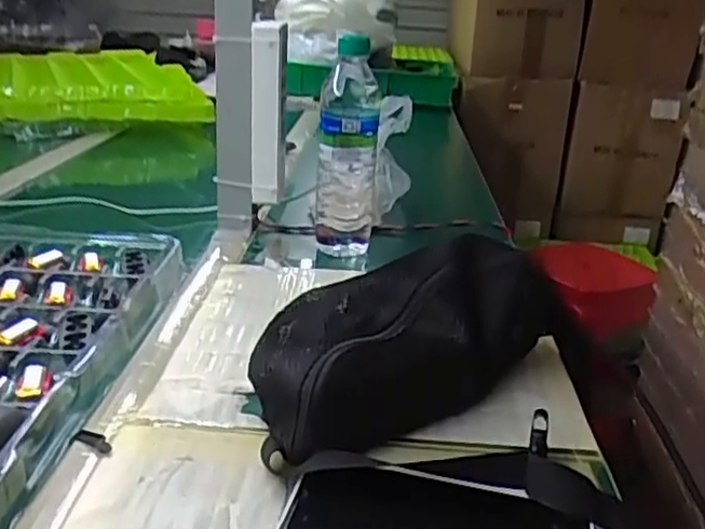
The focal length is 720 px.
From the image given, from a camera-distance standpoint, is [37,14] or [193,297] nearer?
[193,297]

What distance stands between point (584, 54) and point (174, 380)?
191.7 centimetres

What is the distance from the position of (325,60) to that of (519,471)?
1.44 meters

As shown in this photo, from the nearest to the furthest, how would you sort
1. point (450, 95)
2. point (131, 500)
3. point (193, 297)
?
point (131, 500)
point (193, 297)
point (450, 95)

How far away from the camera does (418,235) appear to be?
844mm

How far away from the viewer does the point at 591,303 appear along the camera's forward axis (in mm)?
1499

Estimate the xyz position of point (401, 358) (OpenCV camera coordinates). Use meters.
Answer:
(0.032, 0.062, 0.474)

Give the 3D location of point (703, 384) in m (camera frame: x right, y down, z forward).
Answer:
(0.454, 0.156, 0.937)

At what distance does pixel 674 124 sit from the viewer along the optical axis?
2.22m

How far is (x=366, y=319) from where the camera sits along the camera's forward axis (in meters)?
0.50

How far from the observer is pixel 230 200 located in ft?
2.68

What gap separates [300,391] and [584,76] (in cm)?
199.5

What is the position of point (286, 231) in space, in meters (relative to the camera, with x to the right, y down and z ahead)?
(-0.075, -0.037, 0.823)

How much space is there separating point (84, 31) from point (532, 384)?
2.14 meters

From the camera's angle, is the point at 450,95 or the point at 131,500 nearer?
the point at 131,500

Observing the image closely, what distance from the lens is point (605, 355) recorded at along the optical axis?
4.809ft

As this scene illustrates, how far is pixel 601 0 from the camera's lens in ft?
6.68

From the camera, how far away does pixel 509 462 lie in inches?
16.47

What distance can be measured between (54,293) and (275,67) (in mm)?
305

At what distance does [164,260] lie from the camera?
69.5 cm

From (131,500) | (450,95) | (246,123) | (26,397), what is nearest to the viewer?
(131,500)

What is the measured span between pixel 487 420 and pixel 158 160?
0.97 meters

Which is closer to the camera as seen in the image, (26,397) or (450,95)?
(26,397)
